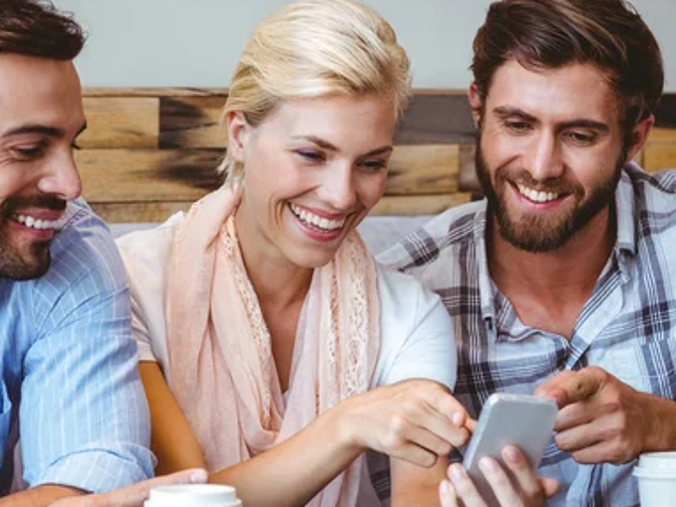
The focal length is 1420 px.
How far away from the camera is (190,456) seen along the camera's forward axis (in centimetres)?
180

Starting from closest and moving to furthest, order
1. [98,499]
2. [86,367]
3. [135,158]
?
1. [98,499]
2. [86,367]
3. [135,158]

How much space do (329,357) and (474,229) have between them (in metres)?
0.39

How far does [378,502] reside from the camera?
227 centimetres

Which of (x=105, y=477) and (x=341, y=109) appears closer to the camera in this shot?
(x=105, y=477)

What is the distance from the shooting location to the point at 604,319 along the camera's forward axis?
7.21 ft

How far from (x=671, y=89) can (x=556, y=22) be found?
958 millimetres

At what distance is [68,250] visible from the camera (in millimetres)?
1779

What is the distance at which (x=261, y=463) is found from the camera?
1790mm

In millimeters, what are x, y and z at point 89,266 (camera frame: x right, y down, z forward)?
(-311, 17, 1768)

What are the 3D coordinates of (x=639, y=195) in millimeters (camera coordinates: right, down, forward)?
(488, -93, 2325)

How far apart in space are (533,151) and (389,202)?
25.5 inches

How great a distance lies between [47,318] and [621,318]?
0.92 meters

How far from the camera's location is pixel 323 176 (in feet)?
6.24

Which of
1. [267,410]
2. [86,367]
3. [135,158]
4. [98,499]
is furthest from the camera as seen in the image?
[135,158]

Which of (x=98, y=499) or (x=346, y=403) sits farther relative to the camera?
(x=346, y=403)

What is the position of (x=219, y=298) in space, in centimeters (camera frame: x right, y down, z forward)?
(-17, 6, 203)

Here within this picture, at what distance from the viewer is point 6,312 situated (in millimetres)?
1740

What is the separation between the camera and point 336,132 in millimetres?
1882

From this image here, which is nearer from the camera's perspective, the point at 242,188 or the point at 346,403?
the point at 346,403

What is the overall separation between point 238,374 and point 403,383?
1.45 ft

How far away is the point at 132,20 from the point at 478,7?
713 mm

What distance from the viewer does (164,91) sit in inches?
101
